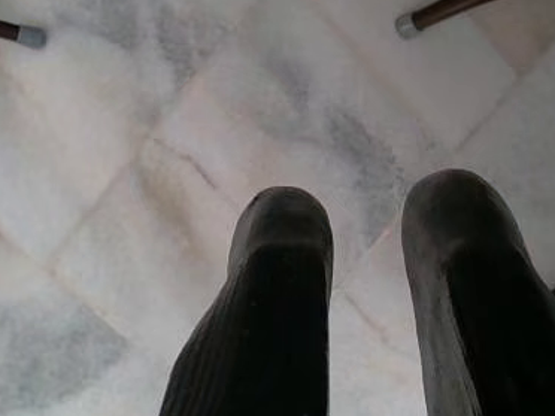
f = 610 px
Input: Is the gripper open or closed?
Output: Open
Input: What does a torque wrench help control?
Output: It helps control how tightly a bolt or nut is fastened.
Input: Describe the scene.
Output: The camera looks down at a pale, marble-like tiled floor with grey and pinkish patches. Two dark, rounded gripper fingers reach in from the bottom of the view. At the top corners, the ends of two brown legs or poles with grey tips are visible.
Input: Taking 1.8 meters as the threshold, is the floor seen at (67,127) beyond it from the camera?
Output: no
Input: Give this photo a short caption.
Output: Gripper above a marble-like floor
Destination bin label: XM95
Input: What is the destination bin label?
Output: The destination bin label is XM95.
